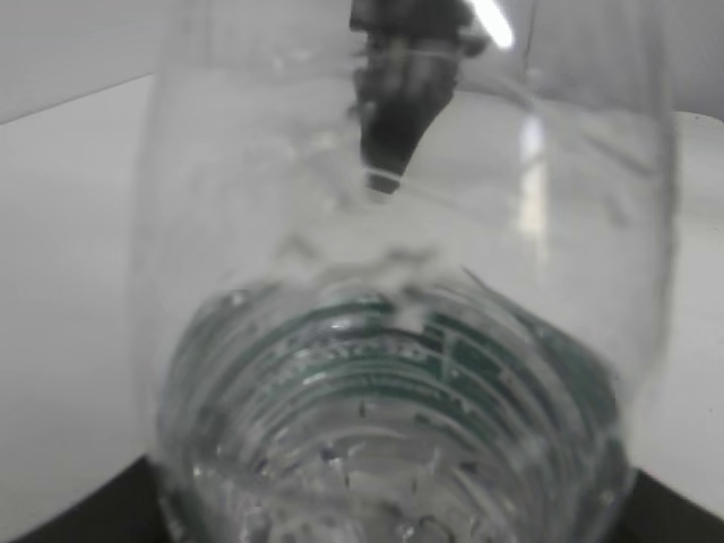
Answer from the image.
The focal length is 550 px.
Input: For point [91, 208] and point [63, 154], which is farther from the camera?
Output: Farther: point [63, 154]
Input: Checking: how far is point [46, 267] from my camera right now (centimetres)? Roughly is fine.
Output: Approximately 24 cm.
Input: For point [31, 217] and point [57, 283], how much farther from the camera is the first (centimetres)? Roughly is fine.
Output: 5 cm farther.
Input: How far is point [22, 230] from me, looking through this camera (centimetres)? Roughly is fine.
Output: Point [22, 230] sits about 27 cm away.
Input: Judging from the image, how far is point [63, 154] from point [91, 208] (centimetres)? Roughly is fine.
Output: That's roughly 10 cm.
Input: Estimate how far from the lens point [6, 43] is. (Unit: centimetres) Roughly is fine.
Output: Point [6, 43] sits about 42 cm away.
